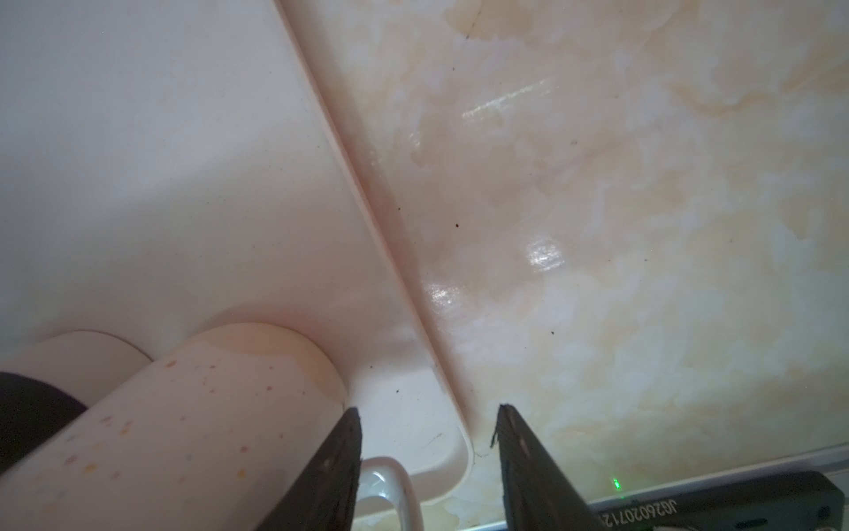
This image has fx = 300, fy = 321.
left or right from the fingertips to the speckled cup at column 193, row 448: Left
